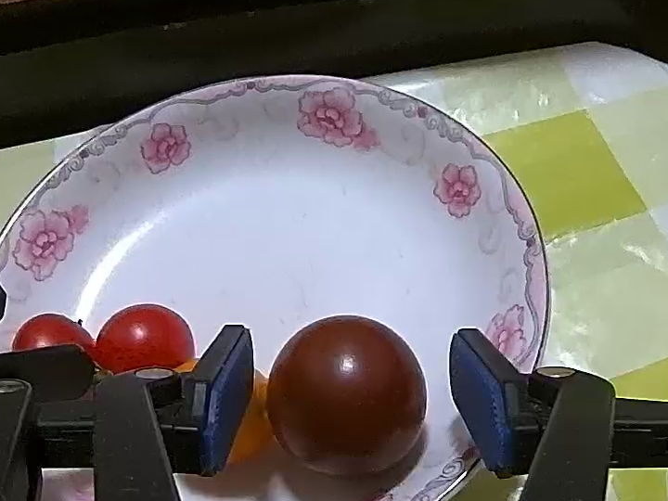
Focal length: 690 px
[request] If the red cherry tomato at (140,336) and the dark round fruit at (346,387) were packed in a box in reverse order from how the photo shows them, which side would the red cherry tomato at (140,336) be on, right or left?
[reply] Right.
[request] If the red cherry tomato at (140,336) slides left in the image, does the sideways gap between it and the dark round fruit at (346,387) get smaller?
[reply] No.
